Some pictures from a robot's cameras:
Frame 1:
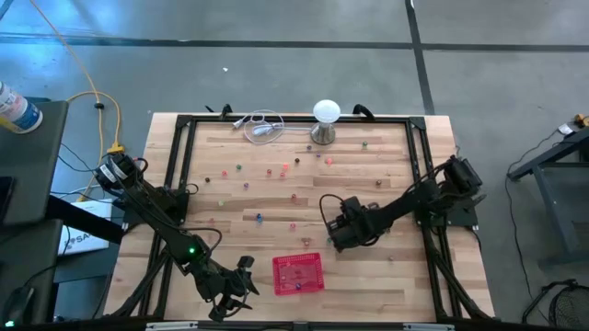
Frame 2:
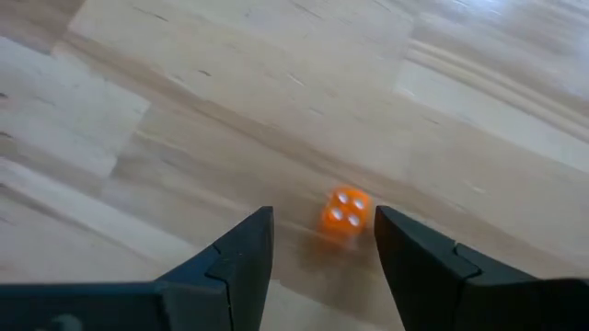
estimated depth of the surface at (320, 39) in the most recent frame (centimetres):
13.4
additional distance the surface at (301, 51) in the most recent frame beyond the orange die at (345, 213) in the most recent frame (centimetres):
2.1
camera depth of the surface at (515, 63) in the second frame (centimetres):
13.5
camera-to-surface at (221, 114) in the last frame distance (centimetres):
12.6
